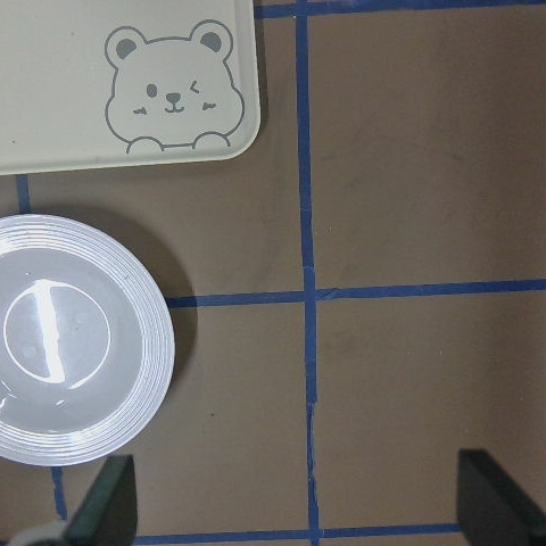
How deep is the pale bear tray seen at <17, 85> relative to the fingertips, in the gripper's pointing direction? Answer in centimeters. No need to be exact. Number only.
29
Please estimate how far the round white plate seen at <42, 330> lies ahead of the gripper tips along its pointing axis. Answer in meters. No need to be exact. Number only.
0.31
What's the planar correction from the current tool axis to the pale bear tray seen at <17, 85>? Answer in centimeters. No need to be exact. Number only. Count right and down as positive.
-21, -19
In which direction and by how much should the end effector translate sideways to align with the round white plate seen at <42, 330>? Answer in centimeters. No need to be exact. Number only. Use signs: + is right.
-20
